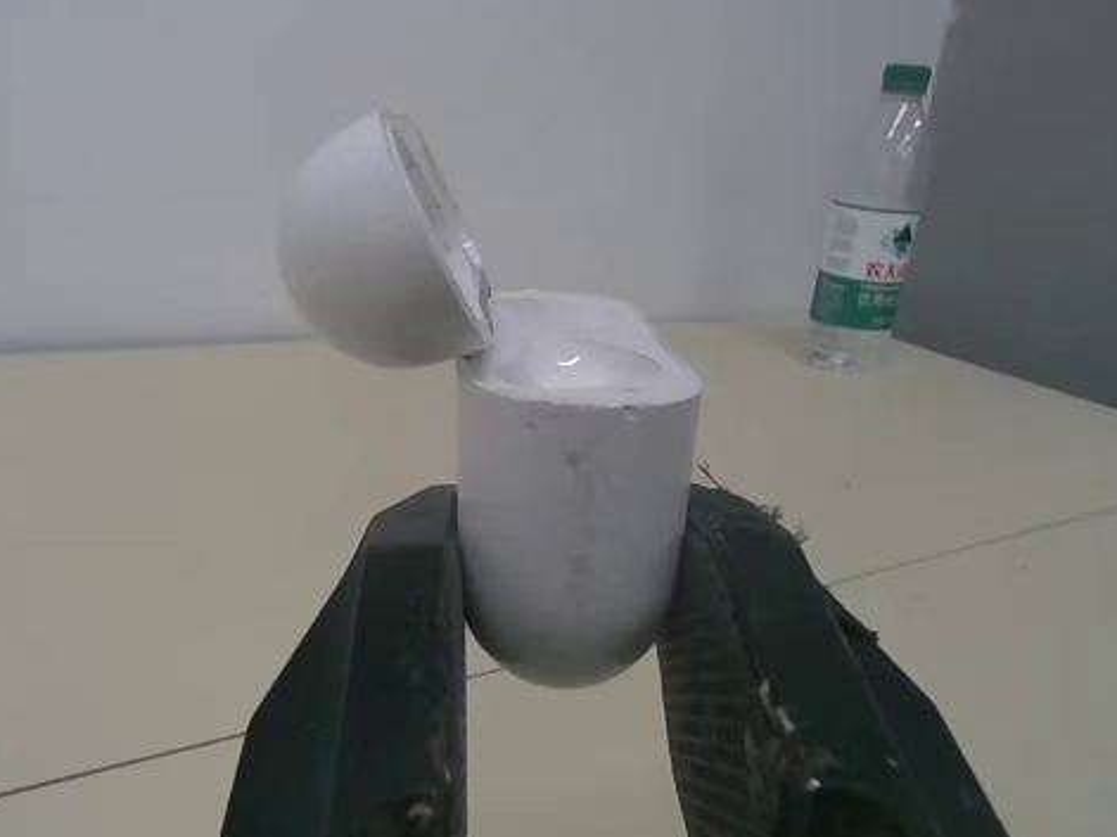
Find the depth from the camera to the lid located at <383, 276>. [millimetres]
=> 70 mm
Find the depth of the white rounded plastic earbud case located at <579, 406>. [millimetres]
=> 72 mm
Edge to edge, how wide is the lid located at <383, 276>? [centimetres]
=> 1.5 cm
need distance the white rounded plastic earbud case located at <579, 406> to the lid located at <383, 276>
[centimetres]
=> 1.8 cm
